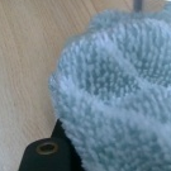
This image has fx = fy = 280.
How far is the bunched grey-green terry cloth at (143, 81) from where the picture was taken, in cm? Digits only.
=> 7.8
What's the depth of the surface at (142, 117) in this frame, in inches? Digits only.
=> 2.9
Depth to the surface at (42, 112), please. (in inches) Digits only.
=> 6.1
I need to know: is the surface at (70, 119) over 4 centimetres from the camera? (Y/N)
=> Y
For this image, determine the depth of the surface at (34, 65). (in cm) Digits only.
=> 16.4
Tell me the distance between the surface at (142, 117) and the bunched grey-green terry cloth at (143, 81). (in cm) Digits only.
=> 1.1
